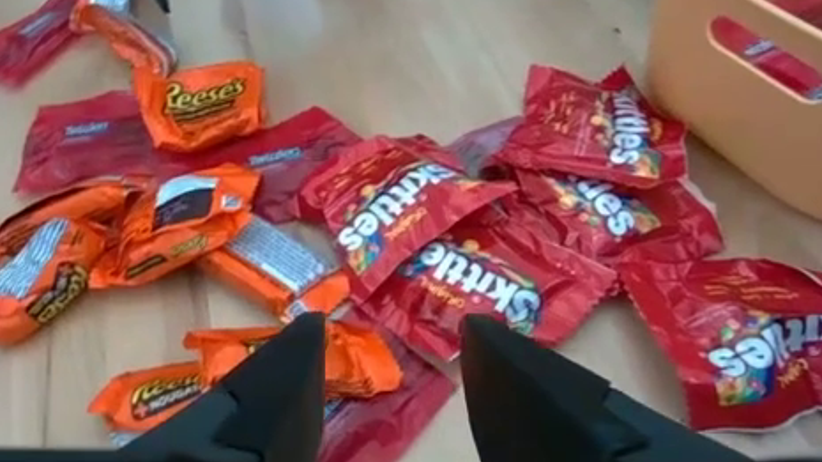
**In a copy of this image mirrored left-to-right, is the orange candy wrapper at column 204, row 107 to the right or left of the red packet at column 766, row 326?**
right

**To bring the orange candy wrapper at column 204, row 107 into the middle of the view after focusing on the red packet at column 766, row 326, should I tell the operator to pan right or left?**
left

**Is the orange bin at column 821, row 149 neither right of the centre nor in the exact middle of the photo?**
no

